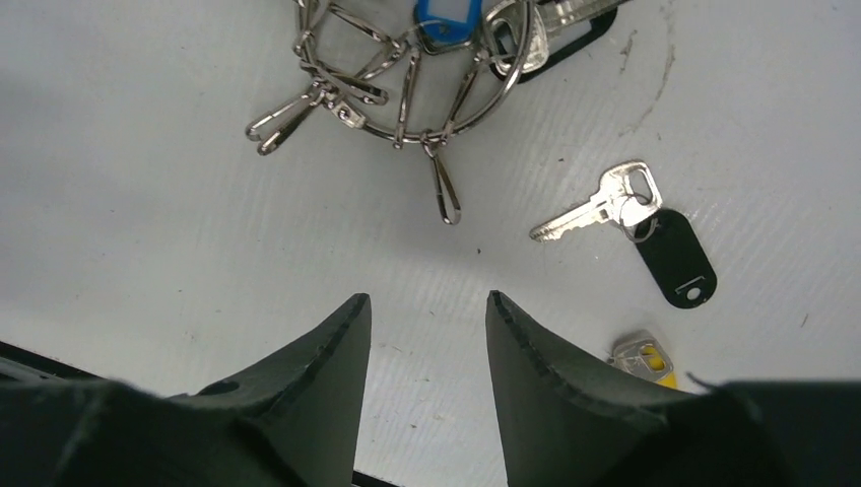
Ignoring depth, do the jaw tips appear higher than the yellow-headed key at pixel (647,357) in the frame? yes
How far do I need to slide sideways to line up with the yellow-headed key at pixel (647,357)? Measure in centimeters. right: 9.8 cm
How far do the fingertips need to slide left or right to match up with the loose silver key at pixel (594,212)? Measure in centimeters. right: 6.7 cm
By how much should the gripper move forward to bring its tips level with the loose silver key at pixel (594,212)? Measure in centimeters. 4.3 cm
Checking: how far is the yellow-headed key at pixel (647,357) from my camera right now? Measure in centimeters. 19.5 cm
